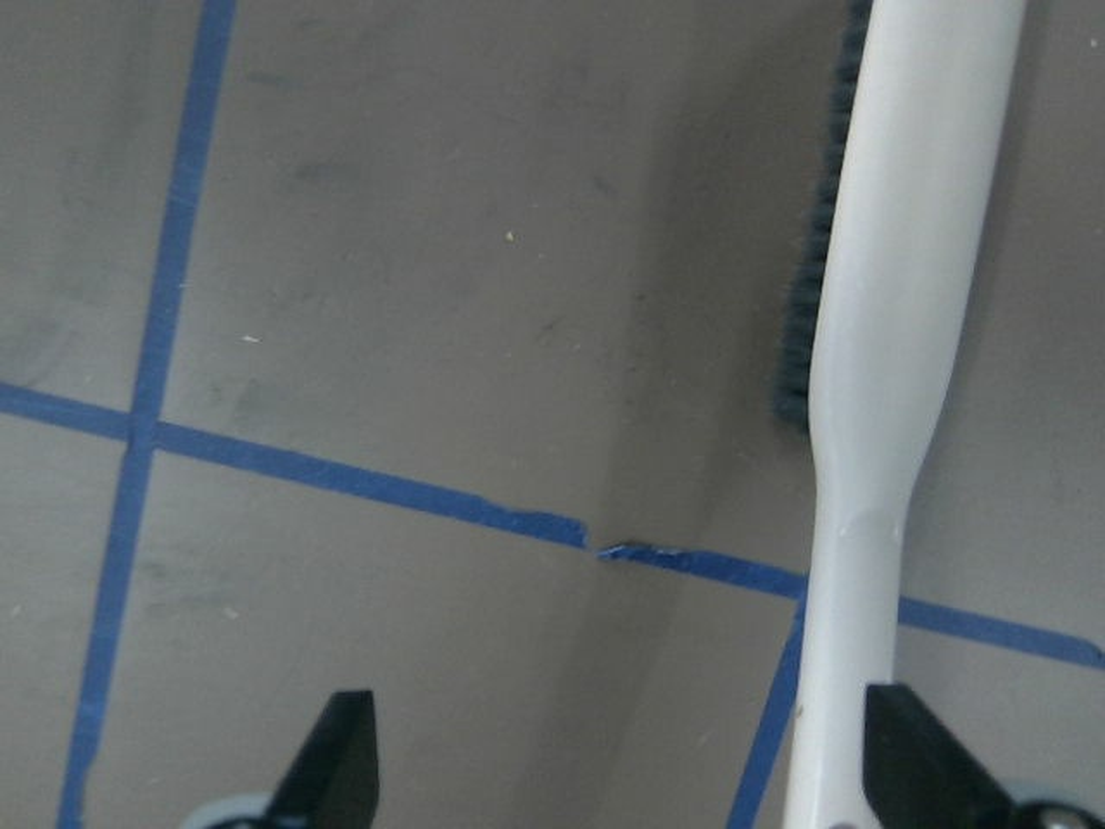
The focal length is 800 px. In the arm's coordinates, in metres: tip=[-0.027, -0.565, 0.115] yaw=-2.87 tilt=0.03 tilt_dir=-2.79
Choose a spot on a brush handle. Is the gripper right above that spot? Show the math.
Brush handle: at (938, 56)
Going straight down, the gripper lands at: (581, 548)
Error right in the image ~ 0.092 m
Error up in the image ~ 0.143 m
Image right, in the arm's axes = (cos(yaw), sin(yaw)) = (cos(-2.87), sin(-2.87)) = (-0.963, -0.268)
Image up, in the arm's axes = (-sin(yaw), cos(yaw)) = (0.268, -0.963)
Move = error right * image right + error up * image up = 0.092 * (-0.963, -0.268) + 0.143 * (0.268, -0.963) = (-0.050, -0.162) m
Goal = tip + move = (-0.027, -0.565) + (-0.050, -0.162) = (-0.077, -0.727) m
Length of the move = sqrt((-0.050)**2 + (-0.162)**2) = 0.170 m
Lined up (within 0.02 m)? 0.170 >= 0.02, so no
